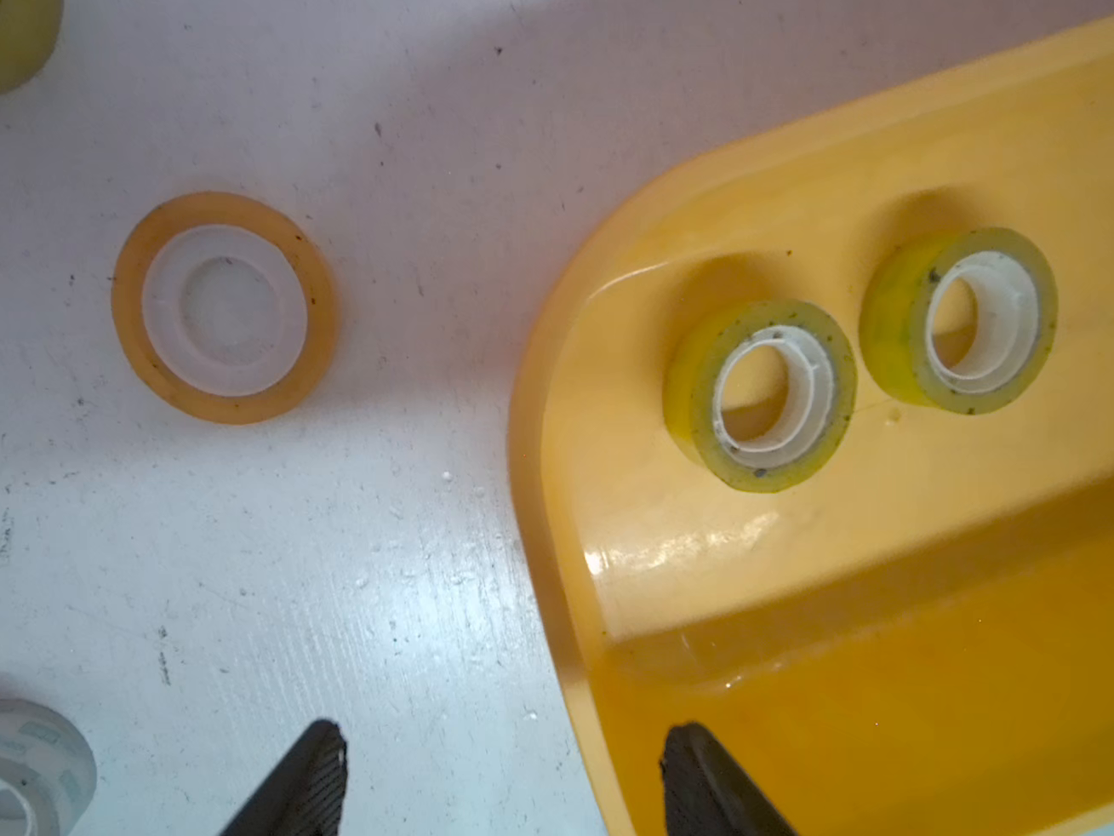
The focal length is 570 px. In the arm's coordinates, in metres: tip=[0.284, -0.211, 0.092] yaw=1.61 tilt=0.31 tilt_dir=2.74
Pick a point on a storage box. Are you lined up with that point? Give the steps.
Storage box: pixel (679, 549)
Spot straight below the gripper: (463, 558)
Offset right in the image ~ 0.068 m
Offset up in the image ~ -0.001 m
Image right, in the arm's axes = (cos(yaw), sin(yaw)) = (cos(1.61), sin(1.61)) = (-0.039, 0.999)
Image up, in the arm's axes = (-sin(yaw), cos(yaw)) = (-0.999, -0.039)
Move = offset right * image right + offset up * image up = 0.068 * (-0.039, 0.999) + (-0.001) * (-0.999, -0.039) = (-0.002, 0.068) m
Goal = tip + move = (0.284, -0.211) + (-0.002, 0.068) = (0.282, -0.143) m
Length of the move = sqrt((-0.002)**2 + 0.068**2) = 0.068 m
Lined up (within 0.02 m)? 0.068 >= 0.02, so no
